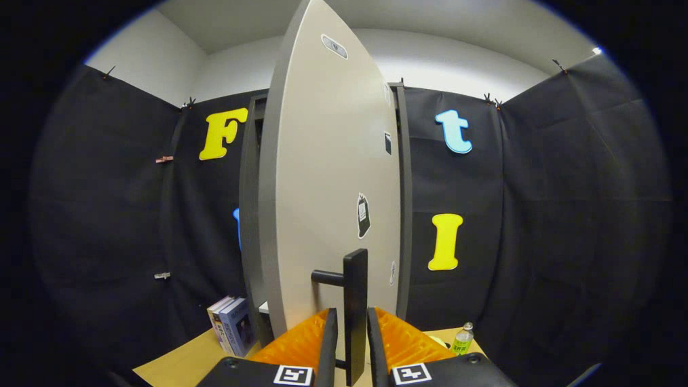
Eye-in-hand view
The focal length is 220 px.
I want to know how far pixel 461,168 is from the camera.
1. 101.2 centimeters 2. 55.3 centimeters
1
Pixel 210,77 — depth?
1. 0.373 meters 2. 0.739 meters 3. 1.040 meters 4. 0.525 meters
3
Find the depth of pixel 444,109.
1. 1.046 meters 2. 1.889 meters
1
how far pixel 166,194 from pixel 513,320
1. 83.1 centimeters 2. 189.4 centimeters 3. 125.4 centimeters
2
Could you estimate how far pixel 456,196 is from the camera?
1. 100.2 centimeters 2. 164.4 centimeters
1
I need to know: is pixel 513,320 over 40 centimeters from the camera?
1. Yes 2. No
1
